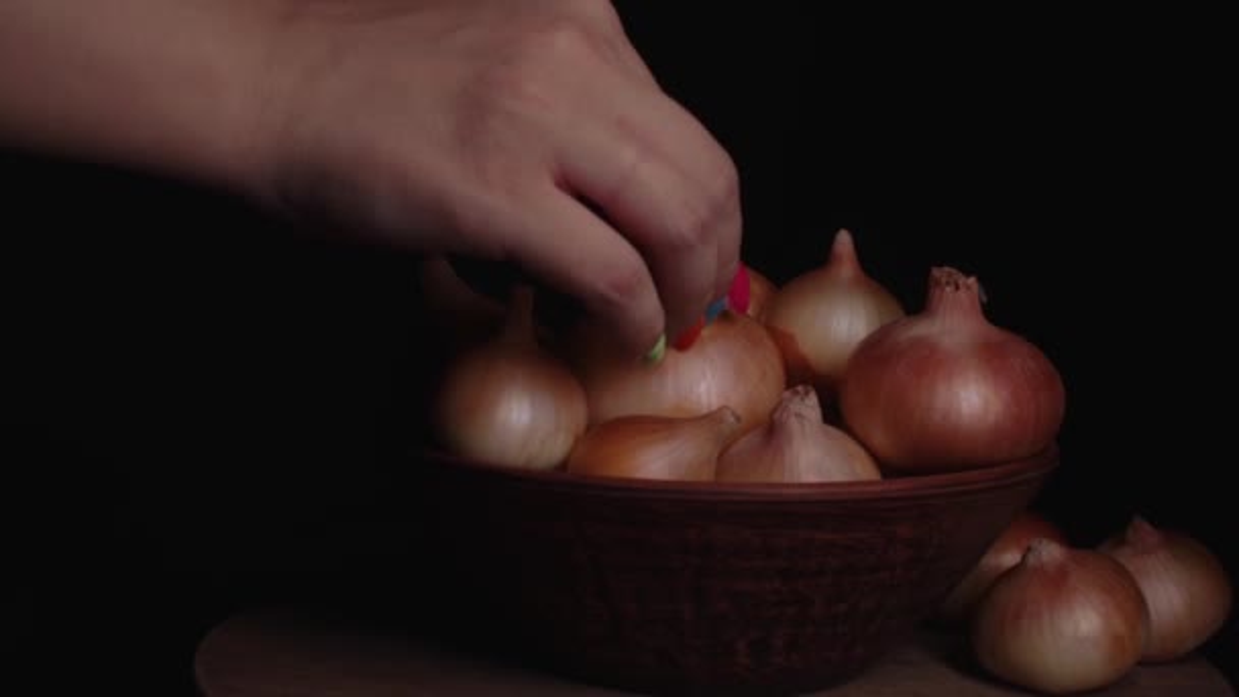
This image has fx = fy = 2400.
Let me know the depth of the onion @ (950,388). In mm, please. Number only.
781
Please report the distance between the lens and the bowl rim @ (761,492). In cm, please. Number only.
73.3
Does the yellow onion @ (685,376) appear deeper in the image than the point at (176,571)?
no
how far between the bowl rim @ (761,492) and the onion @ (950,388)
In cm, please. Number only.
8.6
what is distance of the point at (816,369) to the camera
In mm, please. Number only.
861
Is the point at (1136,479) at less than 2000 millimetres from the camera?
yes
